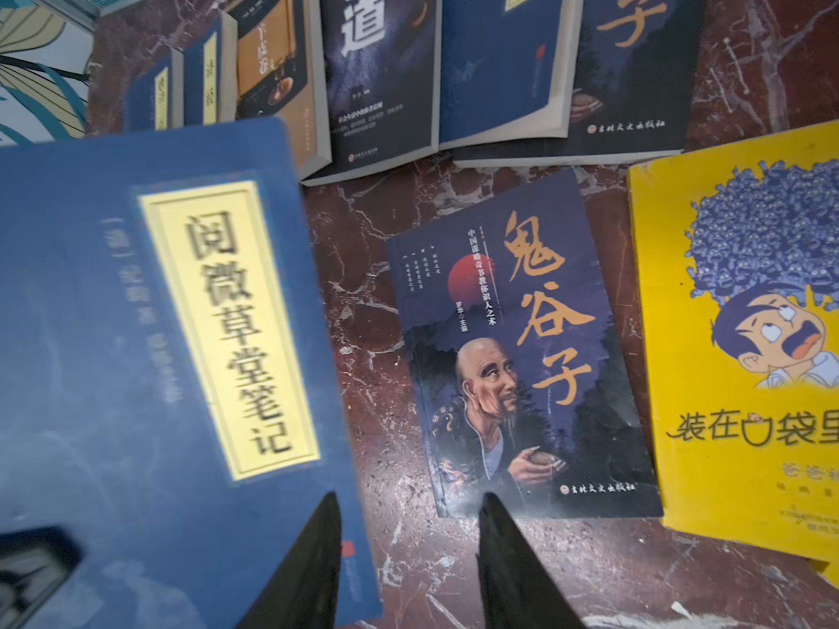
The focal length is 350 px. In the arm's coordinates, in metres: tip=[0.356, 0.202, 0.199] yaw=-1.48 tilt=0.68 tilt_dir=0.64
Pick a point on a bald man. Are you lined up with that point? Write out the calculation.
Bald man: pixel (486, 388)
Spot straight below the gripper: (503, 410)
Error right in the picture ~ -0.012 m
Error up in the picture ~ 0.013 m
Picture right, in the arm's axes = (cos(yaw), sin(yaw)) = (cos(-1.48), sin(-1.48)) = (0.091, -0.996)
Picture up, in the arm's axes = (-sin(yaw), cos(yaw)) = (0.996, 0.091)
Move = error right * picture right + error up * picture up = -0.012 * (0.091, -0.996) + 0.013 * (0.996, 0.091) = (0.012, 0.013) m
Goal = tip + move = (0.356, 0.202) + (0.012, 0.013) = (0.368, 0.215) m
Distance to move = sqrt(0.012**2 + 0.013**2) = 0.018 m
Lined up (within 0.02 m)? 0.018 < 0.02, so yes
